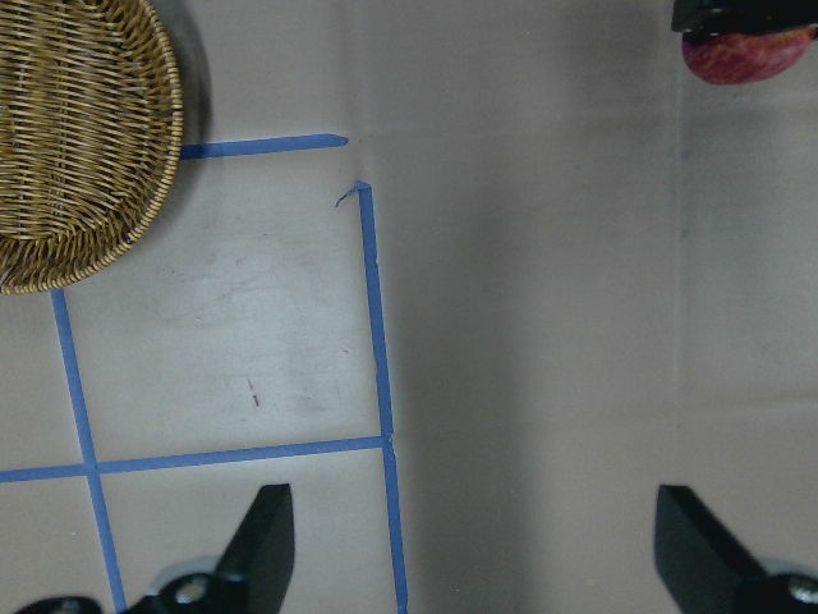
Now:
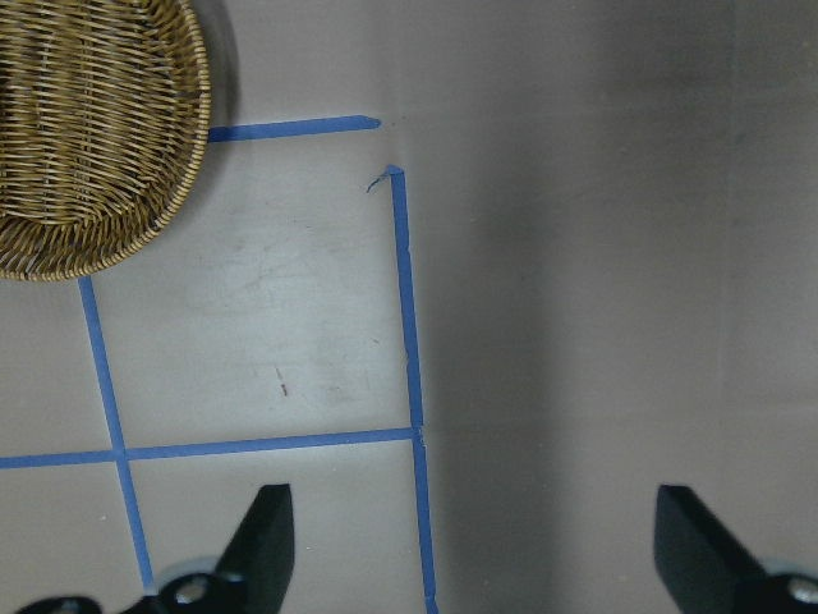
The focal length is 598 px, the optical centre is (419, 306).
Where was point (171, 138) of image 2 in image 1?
[145, 155]
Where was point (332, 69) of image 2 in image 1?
[302, 90]
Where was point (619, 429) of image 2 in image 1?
[582, 434]
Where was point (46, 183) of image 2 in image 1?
[21, 199]
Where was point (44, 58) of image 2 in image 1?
[20, 78]
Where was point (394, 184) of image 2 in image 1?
[361, 199]
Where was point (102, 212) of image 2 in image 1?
[76, 227]
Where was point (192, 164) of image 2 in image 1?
[165, 179]
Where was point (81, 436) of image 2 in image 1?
[51, 451]
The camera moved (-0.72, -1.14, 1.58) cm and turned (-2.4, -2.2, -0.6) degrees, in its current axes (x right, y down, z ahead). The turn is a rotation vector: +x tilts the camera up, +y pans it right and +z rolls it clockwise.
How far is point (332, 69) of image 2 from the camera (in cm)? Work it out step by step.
Same point in image 1: (302, 90)
Lens distortion: small
With the camera's turn undone = (302, 90) rotated by (2.4, 2.2, 0.6) degrees = (326, 62)
Shift in y = 62 - 69 = -7 px, too small to triangulate
Depth by eye ≈ 40.9 cm
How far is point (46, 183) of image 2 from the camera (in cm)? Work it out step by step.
Same point in image 1: (21, 199)
Lens distortion: small
With the camera's turn undone = (21, 199) rotated by (2.4, 2.2, 0.6) degrees = (51, 172)
Shift in y = 172 - 183 = -11 px
Pixels from centre = 172 - 306 = -134 px
Depth = (focal length × move down - pixels from centre × move ahead) / shift = (598 × (-1.14) - (-134) × 1.58) / (-11) = (-681.72 - (-211.72)) / (-11) = -470 / (-11) = 42.7 cm
